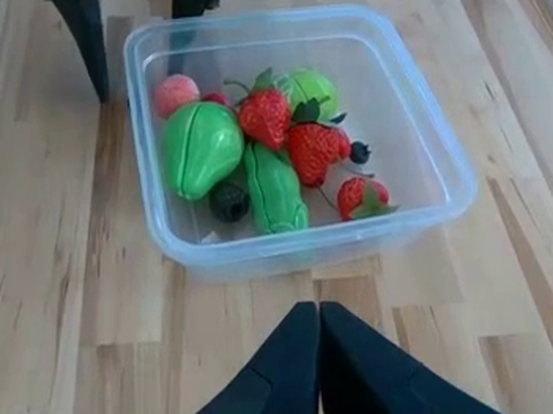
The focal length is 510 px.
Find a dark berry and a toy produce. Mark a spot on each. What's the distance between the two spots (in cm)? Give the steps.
Dark berry: at (227, 195), depth ≈ 31.6 cm
Toy produce: at (204, 139), depth ≈ 30.2 cm
Offset across the image ≈ 3.5 cm
Depth offset = 31.6 − 30.2 = 1.4 cm
Straight-line distance = √(offset across the image² + depth offset²) = √(3.5² + 1.4²) = 3.8 cm
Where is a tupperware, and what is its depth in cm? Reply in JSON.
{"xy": [339, 40], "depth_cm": 34.8}
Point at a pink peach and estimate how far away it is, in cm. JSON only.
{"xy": [175, 93], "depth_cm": 32.1}
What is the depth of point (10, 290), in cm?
28.8
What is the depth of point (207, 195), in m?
0.332
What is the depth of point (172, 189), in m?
0.300
